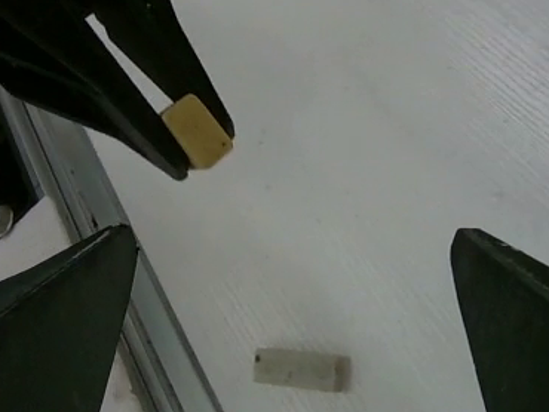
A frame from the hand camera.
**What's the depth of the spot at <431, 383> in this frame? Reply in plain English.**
From where the picture was taken, the spot at <431, 383> is about 32 cm away.

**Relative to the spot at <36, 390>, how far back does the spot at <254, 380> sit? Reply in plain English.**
The distance from the camera to the spot at <254, 380> exceeds that to the spot at <36, 390> by 27 cm.

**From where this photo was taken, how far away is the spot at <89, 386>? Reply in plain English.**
Seen from the camera, the spot at <89, 386> lies at a depth of 12 cm.

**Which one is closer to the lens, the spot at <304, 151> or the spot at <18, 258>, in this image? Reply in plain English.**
Of the spot at <304, 151> and the spot at <18, 258>, the shallower in depth is the spot at <304, 151>.

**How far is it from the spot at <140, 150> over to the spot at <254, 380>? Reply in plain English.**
The spot at <254, 380> lies at a distance from the spot at <140, 150> of about 21 cm.

